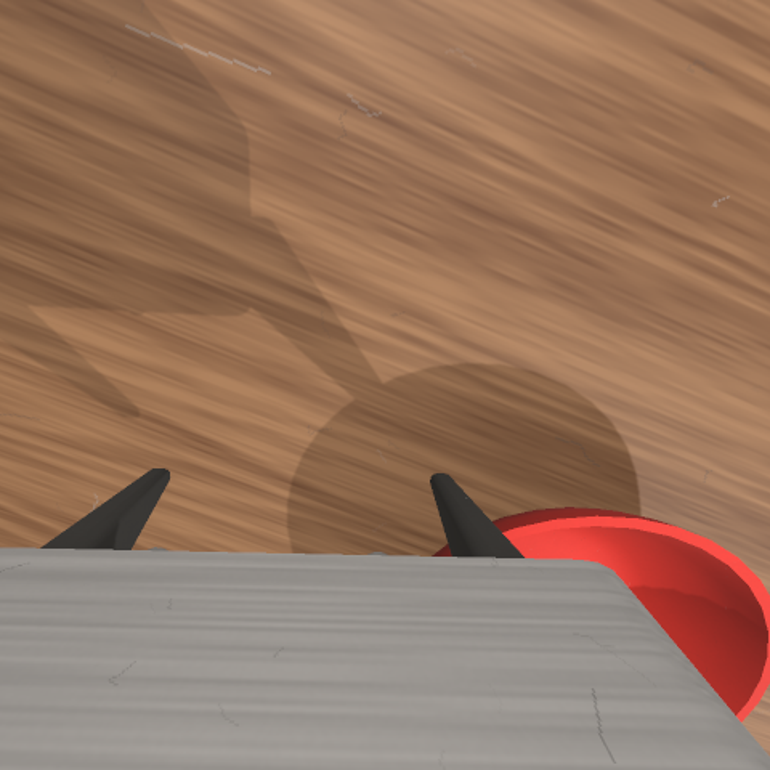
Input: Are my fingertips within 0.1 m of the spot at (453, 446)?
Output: yes
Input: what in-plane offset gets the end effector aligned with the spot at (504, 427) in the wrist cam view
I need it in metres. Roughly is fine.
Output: 0.06 m to the right, 0.01 m up
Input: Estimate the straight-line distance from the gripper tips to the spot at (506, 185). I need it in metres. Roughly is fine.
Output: 0.10 m
